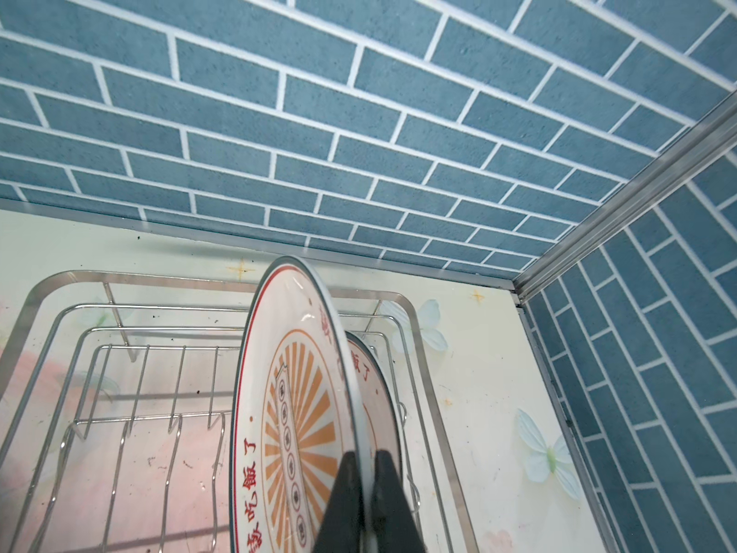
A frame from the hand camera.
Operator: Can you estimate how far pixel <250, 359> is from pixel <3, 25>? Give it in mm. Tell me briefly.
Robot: A straight line from pixel <3, 25> to pixel <250, 359> would be 322 mm long.
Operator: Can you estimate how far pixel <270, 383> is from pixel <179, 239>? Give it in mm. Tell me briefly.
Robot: A straight line from pixel <179, 239> to pixel <270, 383> would be 304 mm long.
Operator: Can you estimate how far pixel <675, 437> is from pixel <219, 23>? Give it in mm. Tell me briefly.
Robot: A straight line from pixel <219, 23> to pixel <675, 437> would be 651 mm long.
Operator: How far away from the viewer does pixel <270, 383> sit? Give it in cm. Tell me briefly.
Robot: In this image, the depth of pixel <270, 383> is roughly 19 cm.
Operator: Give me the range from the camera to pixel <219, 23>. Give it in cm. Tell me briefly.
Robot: Pixel <219, 23> lies at roughly 26 cm from the camera.
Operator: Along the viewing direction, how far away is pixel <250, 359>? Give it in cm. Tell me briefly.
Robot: Measured from the camera, pixel <250, 359> is 21 cm away.
